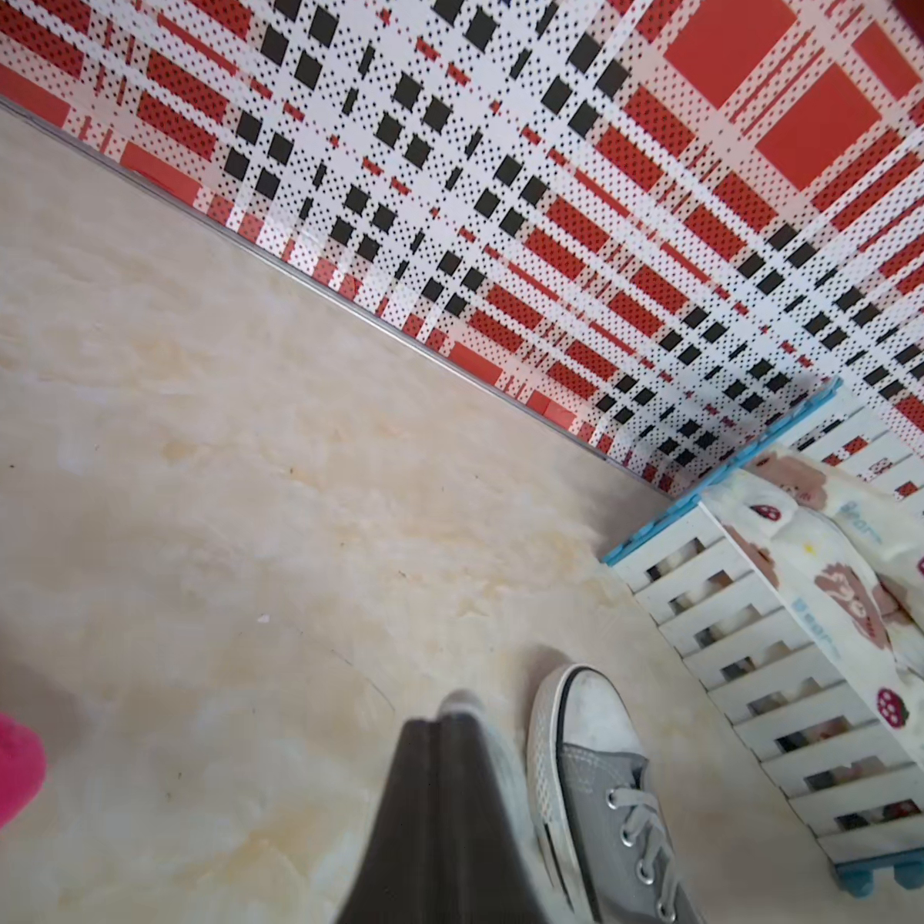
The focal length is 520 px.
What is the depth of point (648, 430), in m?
0.673
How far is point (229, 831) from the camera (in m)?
0.218
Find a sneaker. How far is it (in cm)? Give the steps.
Position in the image: (604, 832)
Opposite edges: (537, 825), (645, 789)
Size in pixels = √((645 - 537)² + (825 - 789)²) = 114 px
Physical size ≈ 6.4 cm
Distance from the camera = focal length × physical size / size in pixels = 520 × 6.4 / 114 = 29.2 cm
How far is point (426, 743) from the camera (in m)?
0.086
